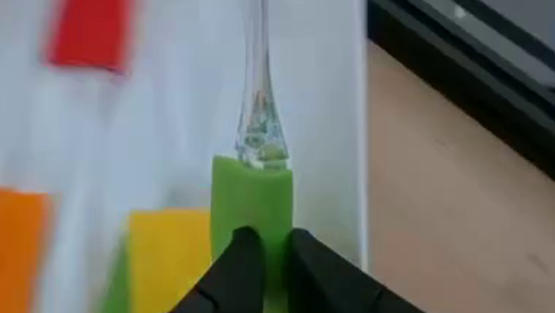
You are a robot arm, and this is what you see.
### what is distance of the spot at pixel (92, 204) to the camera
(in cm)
16.8cm

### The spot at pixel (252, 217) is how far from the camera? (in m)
0.104m

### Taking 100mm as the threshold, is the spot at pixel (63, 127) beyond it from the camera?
Yes

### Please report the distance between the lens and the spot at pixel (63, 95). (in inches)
7.3in

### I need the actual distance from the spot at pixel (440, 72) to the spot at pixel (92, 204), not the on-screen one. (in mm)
164mm

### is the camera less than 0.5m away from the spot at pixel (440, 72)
Yes

